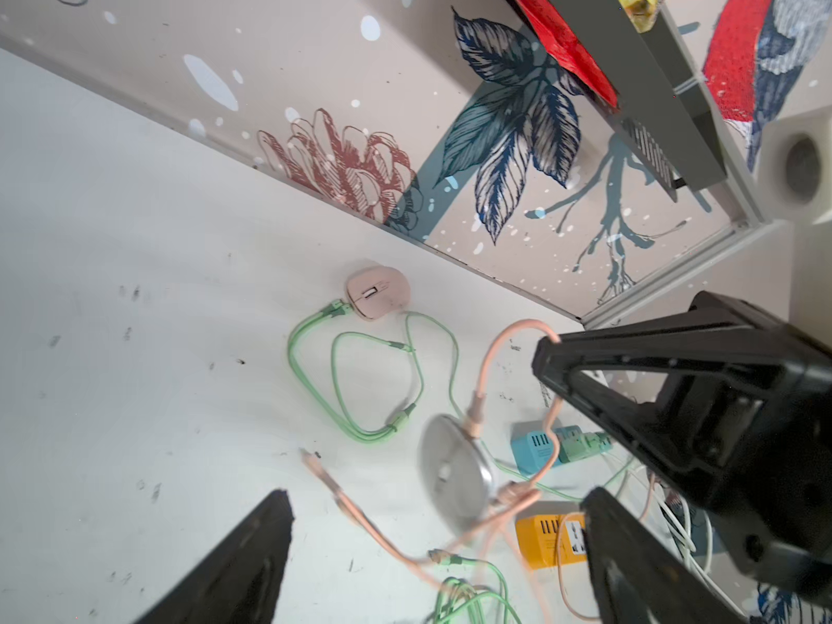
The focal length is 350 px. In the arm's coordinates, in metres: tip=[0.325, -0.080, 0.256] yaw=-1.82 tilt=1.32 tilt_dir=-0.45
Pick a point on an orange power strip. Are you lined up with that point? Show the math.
Orange power strip: at (536, 529)
Going straight down, the gripper lands at: (206, 605)
Offset right in the image ≈ 0.319 m
Offset up in the image ≈ 0.084 m
Image right, in the arm's axes = (cos(yaw), sin(yaw)) = (cos(-1.82), sin(-1.82)) = (-0.247, -0.969)
Image up, in the arm's axes = (-sin(yaw), cos(yaw)) = (0.969, -0.247)
Move = offset right × image right + offset up × image up = 0.319 × (-0.247, -0.969) + 0.084 × (0.969, -0.247) = (0.003, -0.330) m
New position = tip + move = (0.325, -0.080) + (0.003, -0.330) = (0.328, -0.410) m
Length of the move = √(0.003² + (-0.330)²) = 0.330 m
Lined up (within 0.02 m)? 0.330 ≥ 0.02, so no
